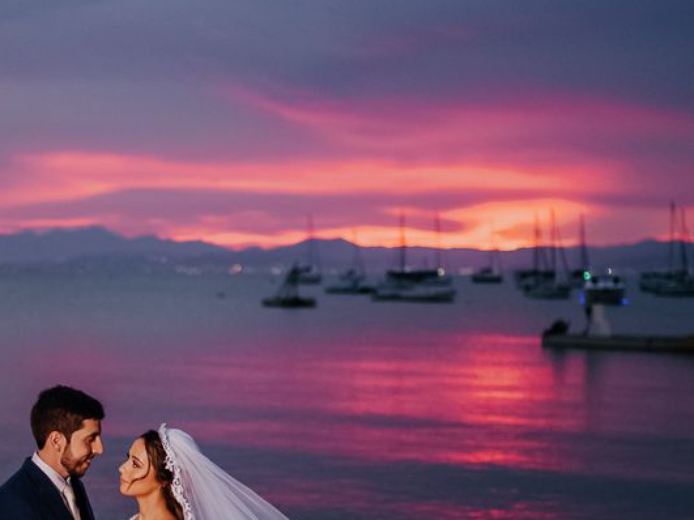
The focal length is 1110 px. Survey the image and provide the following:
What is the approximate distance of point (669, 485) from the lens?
24624 millimetres

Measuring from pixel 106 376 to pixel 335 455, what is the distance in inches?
995

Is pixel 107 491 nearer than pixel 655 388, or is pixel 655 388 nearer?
pixel 107 491

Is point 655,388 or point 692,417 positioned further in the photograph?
point 655,388

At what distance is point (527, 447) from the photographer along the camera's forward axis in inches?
1202

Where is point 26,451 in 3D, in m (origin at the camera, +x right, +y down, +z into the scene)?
(-8.60, 5.14, 29.94)

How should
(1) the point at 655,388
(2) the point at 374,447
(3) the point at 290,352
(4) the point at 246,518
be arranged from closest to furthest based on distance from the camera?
(4) the point at 246,518
(2) the point at 374,447
(1) the point at 655,388
(3) the point at 290,352

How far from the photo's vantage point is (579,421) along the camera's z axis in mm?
37024

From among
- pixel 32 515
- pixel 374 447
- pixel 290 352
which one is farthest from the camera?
pixel 290 352

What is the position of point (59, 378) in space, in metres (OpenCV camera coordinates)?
(-13.63, 5.61, 52.82)

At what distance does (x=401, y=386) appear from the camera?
47723mm

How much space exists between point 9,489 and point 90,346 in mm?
69790

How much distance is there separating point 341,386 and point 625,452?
20058 millimetres

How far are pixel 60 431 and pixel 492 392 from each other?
4223 centimetres

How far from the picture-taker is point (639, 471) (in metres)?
26.9

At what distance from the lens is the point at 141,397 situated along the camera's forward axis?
4296 cm

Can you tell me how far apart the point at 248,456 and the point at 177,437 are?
2393cm

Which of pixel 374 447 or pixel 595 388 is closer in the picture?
pixel 374 447

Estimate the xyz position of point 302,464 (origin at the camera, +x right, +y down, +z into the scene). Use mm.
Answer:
(-1077, 4959, 27059)

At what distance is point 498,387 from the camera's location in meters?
48.1

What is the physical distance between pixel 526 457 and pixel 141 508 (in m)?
24.7

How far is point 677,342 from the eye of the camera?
57.6 metres

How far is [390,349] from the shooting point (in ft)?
235
